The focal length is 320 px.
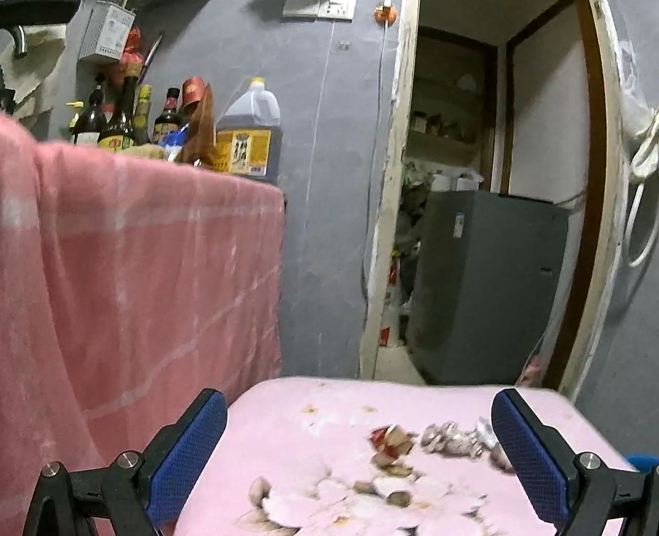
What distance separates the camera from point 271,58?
629mm

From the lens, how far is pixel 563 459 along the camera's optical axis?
53 mm

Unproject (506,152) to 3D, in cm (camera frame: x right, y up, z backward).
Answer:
(108.4, 75.9, -167.7)

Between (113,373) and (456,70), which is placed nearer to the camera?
(113,373)

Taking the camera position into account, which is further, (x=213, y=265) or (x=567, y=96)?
(x=567, y=96)

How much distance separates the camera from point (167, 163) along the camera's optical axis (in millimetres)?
200

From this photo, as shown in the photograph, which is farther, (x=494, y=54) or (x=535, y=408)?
(x=494, y=54)

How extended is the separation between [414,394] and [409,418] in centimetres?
5.6

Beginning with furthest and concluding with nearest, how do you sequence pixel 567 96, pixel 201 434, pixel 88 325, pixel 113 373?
pixel 567 96 → pixel 113 373 → pixel 88 325 → pixel 201 434

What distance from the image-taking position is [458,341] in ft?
3.72

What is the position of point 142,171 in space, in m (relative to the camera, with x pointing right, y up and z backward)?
(-0.110, 0.059, -0.157)

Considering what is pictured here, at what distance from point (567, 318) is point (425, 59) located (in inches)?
73.21

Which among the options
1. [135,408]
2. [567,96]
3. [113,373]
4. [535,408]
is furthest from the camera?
[567,96]

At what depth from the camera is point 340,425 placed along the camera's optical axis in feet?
0.98

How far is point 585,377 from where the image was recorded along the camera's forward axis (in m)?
0.76

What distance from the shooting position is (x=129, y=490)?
4.9 cm

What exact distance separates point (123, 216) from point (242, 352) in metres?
0.32

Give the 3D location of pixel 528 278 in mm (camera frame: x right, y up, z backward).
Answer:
(795, -26, -1093)

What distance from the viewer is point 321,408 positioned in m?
0.32

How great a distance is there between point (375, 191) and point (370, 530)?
642 mm

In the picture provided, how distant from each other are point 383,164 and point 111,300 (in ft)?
2.11

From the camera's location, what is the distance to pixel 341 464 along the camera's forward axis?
0.24m

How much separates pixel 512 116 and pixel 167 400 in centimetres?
216.3
